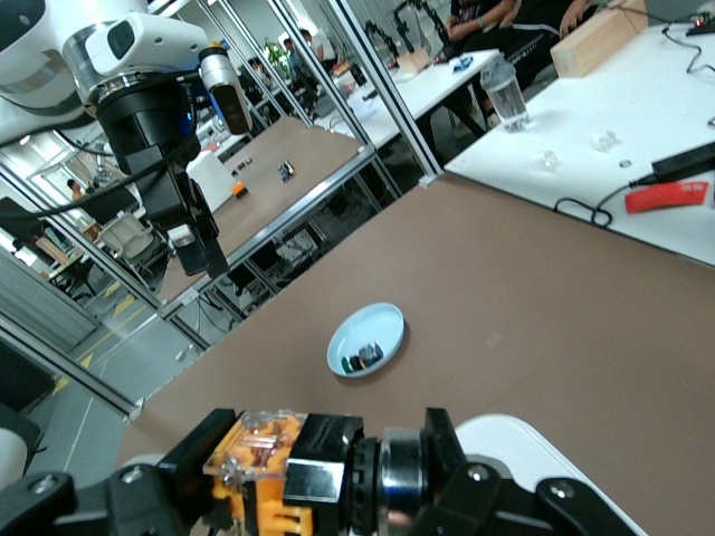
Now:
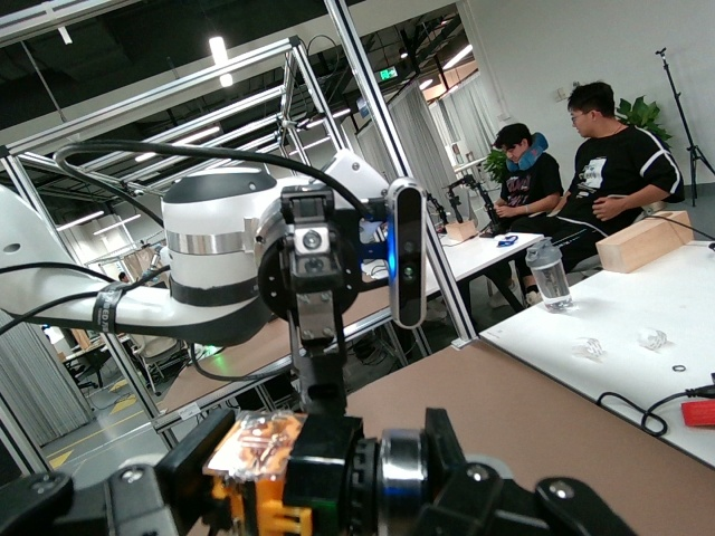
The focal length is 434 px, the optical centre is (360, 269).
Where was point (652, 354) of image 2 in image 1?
[603, 155]
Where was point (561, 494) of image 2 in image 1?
on the gripper
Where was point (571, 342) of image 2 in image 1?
[530, 158]
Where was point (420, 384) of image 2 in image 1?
[396, 226]
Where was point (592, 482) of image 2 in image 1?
[551, 277]
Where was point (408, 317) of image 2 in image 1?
moved
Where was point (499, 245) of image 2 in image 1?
[455, 70]
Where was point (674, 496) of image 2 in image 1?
[614, 272]
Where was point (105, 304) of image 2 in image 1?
moved
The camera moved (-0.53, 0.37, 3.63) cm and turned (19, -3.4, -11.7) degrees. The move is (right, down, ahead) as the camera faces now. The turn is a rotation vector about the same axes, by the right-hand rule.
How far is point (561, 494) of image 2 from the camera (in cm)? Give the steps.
Match in image 1: it moves with the camera, so can't triangulate
Depth ~ 10.0 cm
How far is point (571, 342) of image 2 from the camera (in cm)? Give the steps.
Match in image 1: (530, 158)
Lens distortion: small
With the camera's turn undone = (530, 158) rotated by (-19, 3.4, 11.7) degrees = (562, 342)
Parallax in x = 562 - 571 = -9 px, too small to triangulate
Depth ~ 102.8 cm
